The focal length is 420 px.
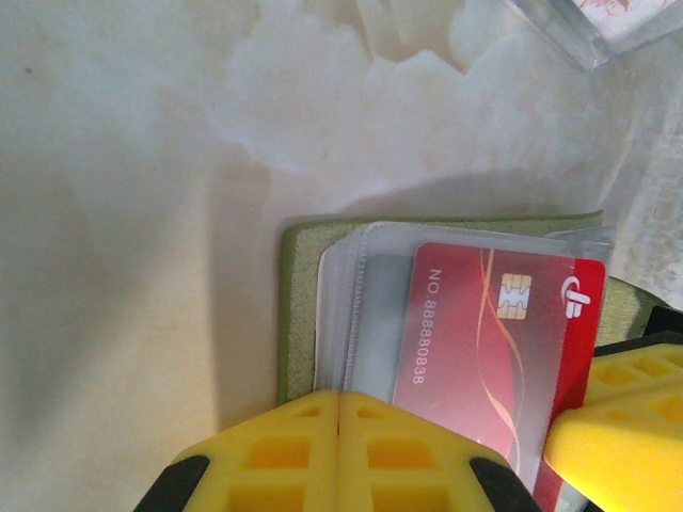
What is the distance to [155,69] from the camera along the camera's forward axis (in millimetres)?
60

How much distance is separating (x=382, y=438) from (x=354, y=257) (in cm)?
3.5

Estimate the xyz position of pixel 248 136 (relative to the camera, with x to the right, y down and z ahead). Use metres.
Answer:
(-0.015, -0.021, 0.071)

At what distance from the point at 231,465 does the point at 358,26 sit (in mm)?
82

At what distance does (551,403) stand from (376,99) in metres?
0.088

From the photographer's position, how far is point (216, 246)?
72 millimetres

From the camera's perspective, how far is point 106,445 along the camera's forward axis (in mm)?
66

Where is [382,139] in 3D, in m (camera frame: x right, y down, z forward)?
(0.011, -0.027, 0.093)

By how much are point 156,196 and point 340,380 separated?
2.05 inches

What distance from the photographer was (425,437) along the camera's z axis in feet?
0.234

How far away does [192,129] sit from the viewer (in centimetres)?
6.5

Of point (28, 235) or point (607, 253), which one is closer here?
point (28, 235)

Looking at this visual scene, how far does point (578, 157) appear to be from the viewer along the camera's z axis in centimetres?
17.0

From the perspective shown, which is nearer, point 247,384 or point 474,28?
point 247,384

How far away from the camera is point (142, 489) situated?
7.2cm

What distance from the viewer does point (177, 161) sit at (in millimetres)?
64

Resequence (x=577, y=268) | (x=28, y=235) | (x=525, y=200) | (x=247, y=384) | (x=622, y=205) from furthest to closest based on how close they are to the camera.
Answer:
(x=622, y=205), (x=525, y=200), (x=577, y=268), (x=247, y=384), (x=28, y=235)
